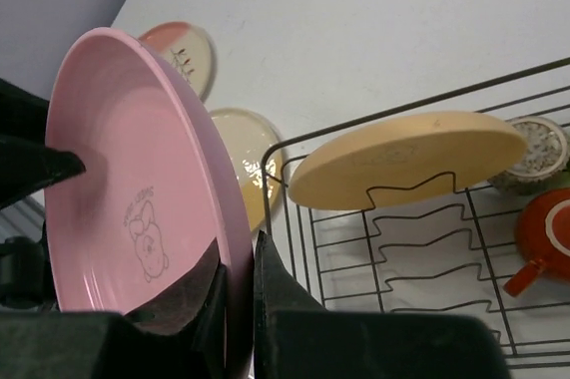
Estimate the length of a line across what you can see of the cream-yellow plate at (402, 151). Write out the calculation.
Physical span ≈ 17.3 cm
Edge pixels: (289, 186), (518, 133)
Span in pixels = √((518 - 289)² + (186 - 133)²) = 235 px
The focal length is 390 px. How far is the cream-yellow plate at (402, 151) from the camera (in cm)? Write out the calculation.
Distance = focal length × physical span / span in pixels = 390 × 17.3 / 235 = 28.7 cm
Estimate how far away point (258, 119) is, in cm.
56.3
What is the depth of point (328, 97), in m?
0.527
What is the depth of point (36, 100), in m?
0.238
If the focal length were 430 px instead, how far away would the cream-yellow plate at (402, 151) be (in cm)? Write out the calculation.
Distance = focal length × physical span / span in pixels = 430 × 17.3 / 235 = 31.7 cm
